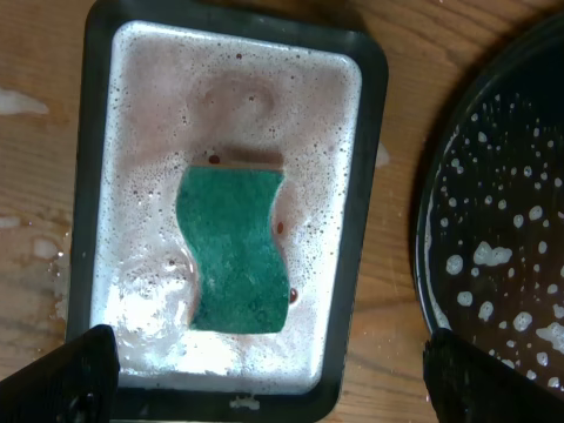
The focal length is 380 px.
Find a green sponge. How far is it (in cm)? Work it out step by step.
Position in the image: (226, 195)
Edge pixels: (228, 168), (237, 333)
Apparent size = sqrt((237 - 228)^2 + (333 - 168)^2) = 165 px
Physical size ≈ 11.2 cm
Depth = focal length * physical size / apparent size = 380 * 11.2 / 165 = 25.8 cm
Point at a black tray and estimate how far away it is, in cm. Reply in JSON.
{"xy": [142, 404], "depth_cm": 26.7}
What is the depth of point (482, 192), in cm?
30.3
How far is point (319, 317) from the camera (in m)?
0.291
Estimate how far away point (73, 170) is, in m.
0.264
